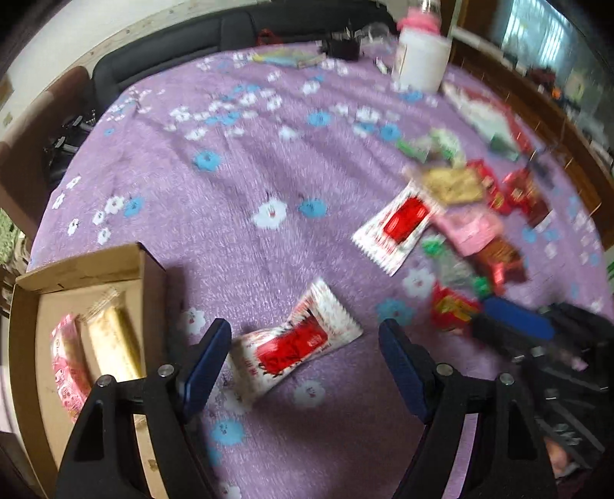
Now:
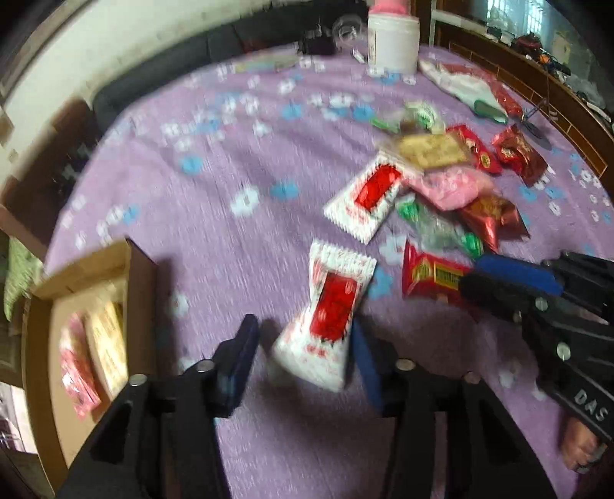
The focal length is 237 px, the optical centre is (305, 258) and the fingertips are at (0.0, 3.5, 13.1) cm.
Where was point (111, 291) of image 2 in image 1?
[112, 295]
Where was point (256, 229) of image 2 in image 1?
[283, 246]
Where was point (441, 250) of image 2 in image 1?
[456, 288]
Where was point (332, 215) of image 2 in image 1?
[360, 242]
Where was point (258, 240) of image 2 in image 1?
[286, 260]
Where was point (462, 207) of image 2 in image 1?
[479, 251]
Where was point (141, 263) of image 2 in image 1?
[153, 271]
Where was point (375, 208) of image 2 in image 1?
[402, 241]
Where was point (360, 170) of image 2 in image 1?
[390, 199]
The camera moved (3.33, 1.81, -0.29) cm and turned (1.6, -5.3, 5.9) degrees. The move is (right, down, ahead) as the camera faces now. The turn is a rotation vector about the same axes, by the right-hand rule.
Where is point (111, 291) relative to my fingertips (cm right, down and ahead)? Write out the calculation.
Match in image 1: (112, 295)
Lens distortion: too large to triangulate
Depth by eye ≈ 14.8 cm
Right of the camera ≈ -16.4 cm
Down from the camera ≈ 2.8 cm
Offset = (right, down, depth) - fingertips = (-16.4, 2.8, 14.8) - (0.0, 3.5, 13.1) = (-16.4, -0.7, 1.7) cm
Between the fingers? no
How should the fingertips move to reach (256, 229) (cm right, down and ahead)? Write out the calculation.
Match in image 1: (283, 246)
Lens distortion: small
Corrected for the turn = (283, 246) rotated by (-1.6, 5.3, -5.9) degrees = (304, 254)
Parallax in x = 304 - 256 = 48 px
Pixels from centre = 304 - 305 = -1 px
Depth = (focal length × move right - pixels from centre × move ahead) / parallax = (237 × 3.33 - (-1) × (-0.29)) / 48 = (789.21 - 0.29) / 48 = 788.92 / 48 = 16.4 cm
Right of the camera = (x - centre x) × depth / focal length = (256 - 305) × 16.4 / 237 = -3.4 cm
Down from the camera = (y - centre y) × depth / focal length = (229 - 258) × 16.4 / 237 = -2.0 cm
Offset = (right, down, depth) - fingertips = (-3.4, -2.0, 16.4) - (0.0, 3.5, 13.1) = (-3.4, -5.5, 3.3) cm
Between the fingers? no
